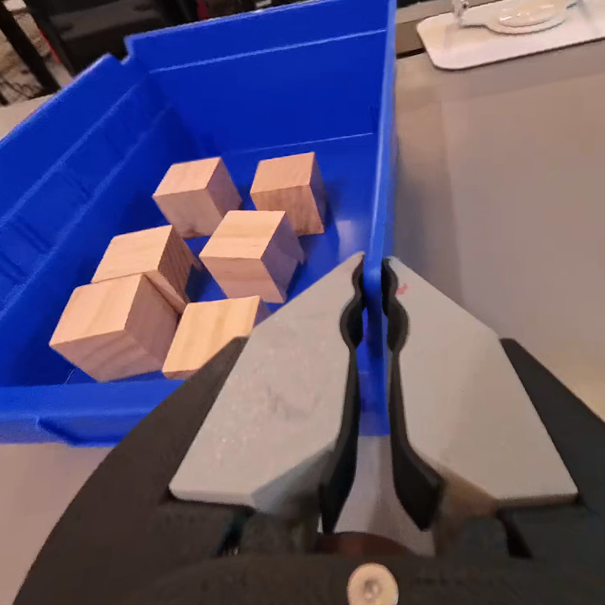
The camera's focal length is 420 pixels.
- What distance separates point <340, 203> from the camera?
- 29.3 cm
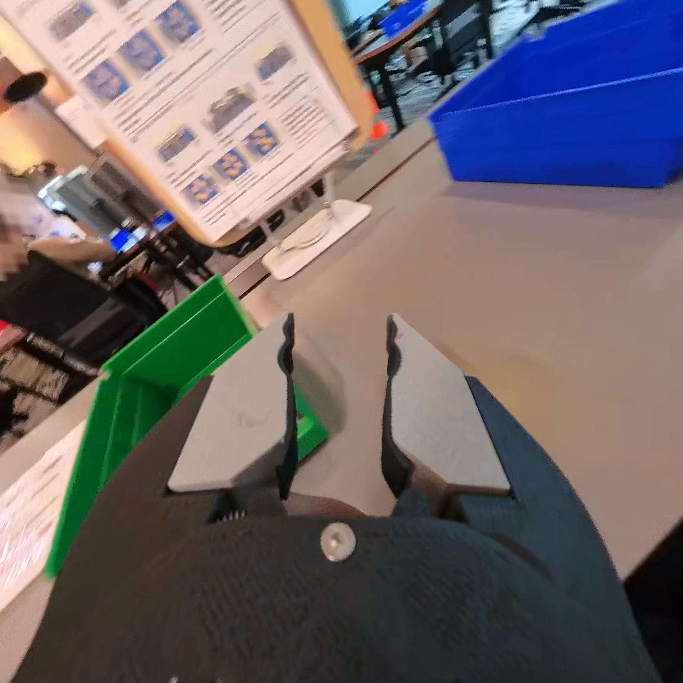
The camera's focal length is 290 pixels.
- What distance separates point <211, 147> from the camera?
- 40.2 cm
